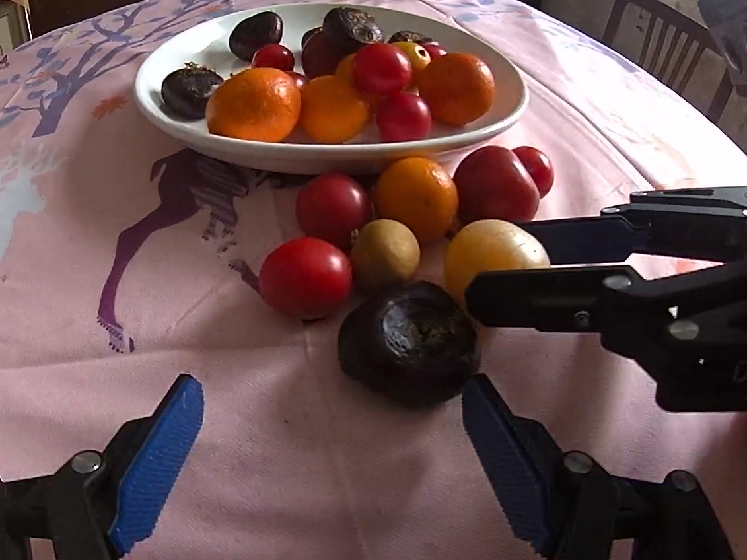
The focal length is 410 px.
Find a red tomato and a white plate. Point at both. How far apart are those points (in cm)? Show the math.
Red tomato: at (306, 278), depth ≈ 13.6 cm
White plate: at (203, 45), depth ≈ 27.0 cm
Offset across the image ≈ 20.3 cm
Depth offset = 27.0 - 13.6 = 13.4 cm
Straight-line distance = √(offset across the image² + depth offset²) = √(20.3² + 13.4²) = 24.3 cm
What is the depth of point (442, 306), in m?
0.132
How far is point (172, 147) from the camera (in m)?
0.219
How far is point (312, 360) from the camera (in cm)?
14.1
